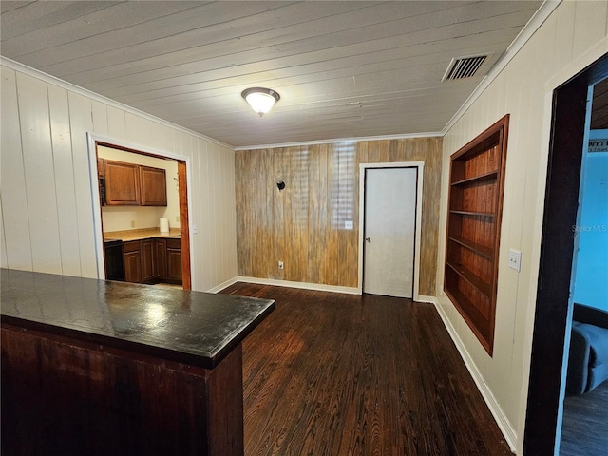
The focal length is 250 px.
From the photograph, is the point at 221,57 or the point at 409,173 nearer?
the point at 221,57

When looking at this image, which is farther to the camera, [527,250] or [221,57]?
[221,57]

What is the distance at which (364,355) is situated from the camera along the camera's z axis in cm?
240

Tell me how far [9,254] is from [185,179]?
189 cm

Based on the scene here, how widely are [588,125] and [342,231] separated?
2.94 metres

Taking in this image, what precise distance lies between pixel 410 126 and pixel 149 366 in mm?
3542

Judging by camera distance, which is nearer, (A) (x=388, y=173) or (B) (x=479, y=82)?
(B) (x=479, y=82)

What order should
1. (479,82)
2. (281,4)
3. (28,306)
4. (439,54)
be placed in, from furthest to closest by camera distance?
(479,82)
(439,54)
(281,4)
(28,306)

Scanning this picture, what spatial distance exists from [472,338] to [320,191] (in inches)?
107

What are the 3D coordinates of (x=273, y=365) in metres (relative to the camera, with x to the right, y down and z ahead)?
(-0.28, 1.24, 2.27)

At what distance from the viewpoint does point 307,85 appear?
213 centimetres

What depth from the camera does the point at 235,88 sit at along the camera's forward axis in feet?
7.12

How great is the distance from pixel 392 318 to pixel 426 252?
1140mm

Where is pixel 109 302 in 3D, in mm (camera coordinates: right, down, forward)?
(-836, 321, 1083)

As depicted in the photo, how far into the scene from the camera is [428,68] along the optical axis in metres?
1.87

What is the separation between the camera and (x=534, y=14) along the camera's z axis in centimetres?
131

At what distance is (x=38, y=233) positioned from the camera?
193 cm

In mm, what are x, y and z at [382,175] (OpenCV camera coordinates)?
(1181, -794, 3791)

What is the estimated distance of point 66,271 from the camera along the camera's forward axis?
6.98ft

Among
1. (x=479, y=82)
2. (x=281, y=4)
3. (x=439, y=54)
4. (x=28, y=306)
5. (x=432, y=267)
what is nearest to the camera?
(x=28, y=306)

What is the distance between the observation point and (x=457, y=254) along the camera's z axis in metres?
3.09

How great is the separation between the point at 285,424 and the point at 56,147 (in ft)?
8.95

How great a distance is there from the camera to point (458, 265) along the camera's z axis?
3002 millimetres
